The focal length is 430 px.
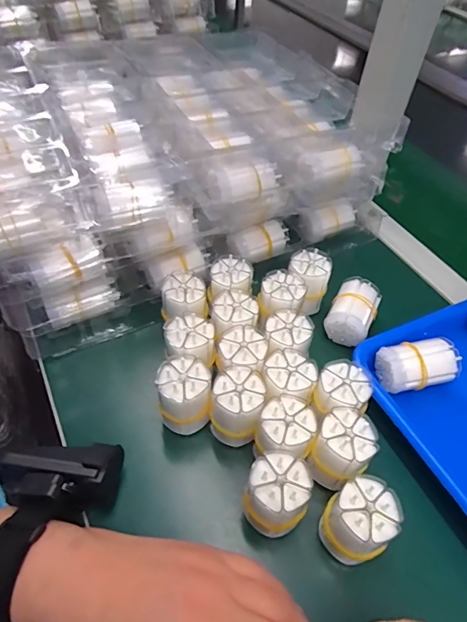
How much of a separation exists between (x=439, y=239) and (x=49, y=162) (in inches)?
18.34

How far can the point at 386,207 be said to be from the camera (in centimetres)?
56.3

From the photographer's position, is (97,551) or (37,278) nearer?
(97,551)

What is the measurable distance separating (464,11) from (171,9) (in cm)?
106.2

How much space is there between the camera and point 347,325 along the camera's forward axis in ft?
1.26

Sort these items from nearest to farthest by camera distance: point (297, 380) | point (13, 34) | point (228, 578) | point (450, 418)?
point (228, 578) < point (297, 380) < point (450, 418) < point (13, 34)

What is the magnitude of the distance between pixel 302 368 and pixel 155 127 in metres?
0.27

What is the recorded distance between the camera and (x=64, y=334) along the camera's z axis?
391 mm

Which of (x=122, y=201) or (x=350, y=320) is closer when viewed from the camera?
(x=122, y=201)

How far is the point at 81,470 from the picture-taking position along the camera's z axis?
0.28 meters

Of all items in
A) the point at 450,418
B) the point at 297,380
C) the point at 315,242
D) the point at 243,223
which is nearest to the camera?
the point at 297,380

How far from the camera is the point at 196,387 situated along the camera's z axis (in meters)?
0.31

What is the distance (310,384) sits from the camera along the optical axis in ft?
1.03

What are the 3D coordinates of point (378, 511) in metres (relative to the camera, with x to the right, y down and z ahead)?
(0.088, 0.122, 0.260)

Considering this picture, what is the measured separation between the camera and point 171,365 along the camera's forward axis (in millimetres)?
319

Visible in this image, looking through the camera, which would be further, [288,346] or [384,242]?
[384,242]

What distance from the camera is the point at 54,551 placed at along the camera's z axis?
0.25 m

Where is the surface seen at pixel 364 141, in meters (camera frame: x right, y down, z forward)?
(0.133, -0.171, 0.435)

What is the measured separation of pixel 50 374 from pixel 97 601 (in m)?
0.22

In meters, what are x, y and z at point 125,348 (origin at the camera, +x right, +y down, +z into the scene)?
(-0.108, 0.037, 0.430)

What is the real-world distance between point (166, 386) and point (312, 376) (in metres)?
0.11

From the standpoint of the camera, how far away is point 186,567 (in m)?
0.24

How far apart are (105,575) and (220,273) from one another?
0.24 m
